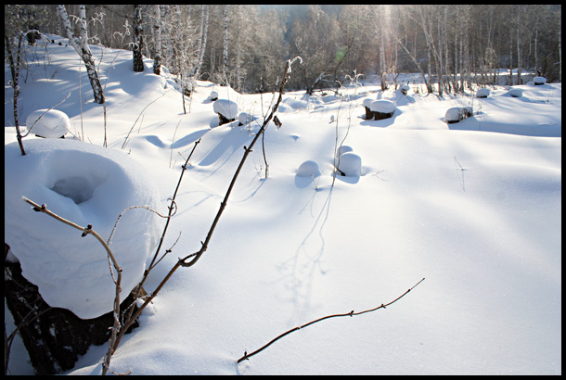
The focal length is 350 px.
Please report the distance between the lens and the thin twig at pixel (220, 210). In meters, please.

~0.843 meters.

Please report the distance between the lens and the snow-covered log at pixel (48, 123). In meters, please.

~3.327 meters.

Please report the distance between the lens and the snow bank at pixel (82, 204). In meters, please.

~1.225 meters.

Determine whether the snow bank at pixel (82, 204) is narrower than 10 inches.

No.

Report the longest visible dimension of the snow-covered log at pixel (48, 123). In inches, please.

~16.6 inches.

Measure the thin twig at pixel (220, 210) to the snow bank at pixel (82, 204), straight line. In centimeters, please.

~67.4 centimeters.

